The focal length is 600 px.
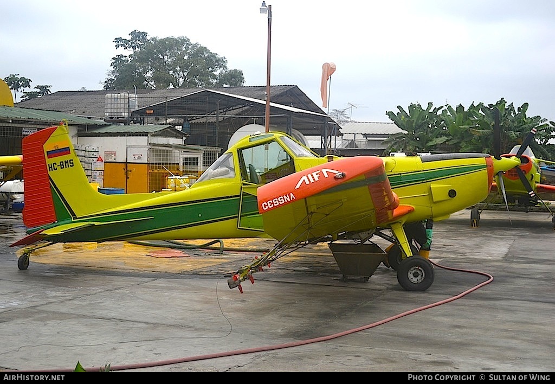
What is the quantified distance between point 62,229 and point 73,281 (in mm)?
992

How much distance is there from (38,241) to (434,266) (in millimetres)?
6888

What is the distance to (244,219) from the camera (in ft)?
31.6

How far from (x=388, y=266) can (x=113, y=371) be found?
662 cm

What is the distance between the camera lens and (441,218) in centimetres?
949

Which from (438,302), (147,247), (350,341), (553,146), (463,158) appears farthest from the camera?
(553,146)

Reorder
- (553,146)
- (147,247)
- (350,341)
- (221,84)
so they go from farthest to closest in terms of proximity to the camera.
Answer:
(221,84) → (553,146) → (147,247) → (350,341)

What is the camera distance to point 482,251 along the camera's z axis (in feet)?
44.0

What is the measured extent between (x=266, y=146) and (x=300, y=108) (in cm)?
2764

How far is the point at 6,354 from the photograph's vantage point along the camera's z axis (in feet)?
17.5

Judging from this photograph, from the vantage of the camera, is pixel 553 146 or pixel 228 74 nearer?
pixel 553 146

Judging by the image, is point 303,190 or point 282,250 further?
point 282,250

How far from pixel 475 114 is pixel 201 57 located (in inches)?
1604

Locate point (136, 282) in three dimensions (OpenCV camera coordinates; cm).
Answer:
(-214, 138, 916)

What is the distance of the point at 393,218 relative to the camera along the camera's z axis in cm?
886

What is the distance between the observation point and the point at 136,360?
5250 mm

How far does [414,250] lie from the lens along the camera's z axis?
401 inches

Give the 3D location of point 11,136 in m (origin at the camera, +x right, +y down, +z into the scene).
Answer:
(-10.45, -2.18, 23.59)

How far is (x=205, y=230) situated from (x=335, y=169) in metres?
3.53

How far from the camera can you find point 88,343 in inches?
227

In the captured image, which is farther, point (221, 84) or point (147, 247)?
point (221, 84)

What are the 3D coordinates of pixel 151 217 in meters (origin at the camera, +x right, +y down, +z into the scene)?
(-2.05, 0.41, 9.78)

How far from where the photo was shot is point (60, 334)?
6.09 metres
